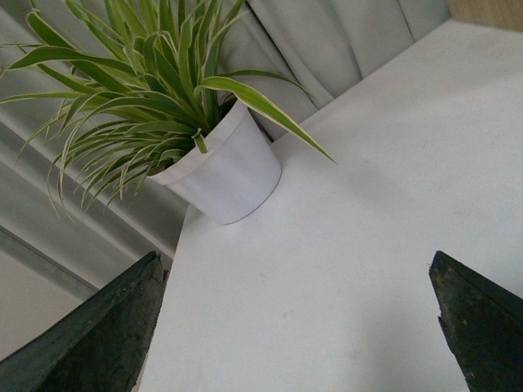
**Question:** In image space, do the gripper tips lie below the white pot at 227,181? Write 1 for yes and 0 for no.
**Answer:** 1

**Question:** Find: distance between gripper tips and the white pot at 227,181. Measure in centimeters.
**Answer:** 34 centimeters

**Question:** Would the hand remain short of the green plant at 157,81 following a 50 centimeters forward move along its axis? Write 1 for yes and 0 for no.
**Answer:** 0

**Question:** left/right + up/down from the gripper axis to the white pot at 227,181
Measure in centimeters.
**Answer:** Left: 5 centimeters / down: 13 centimeters

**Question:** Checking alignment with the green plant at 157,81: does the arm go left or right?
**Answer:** Left

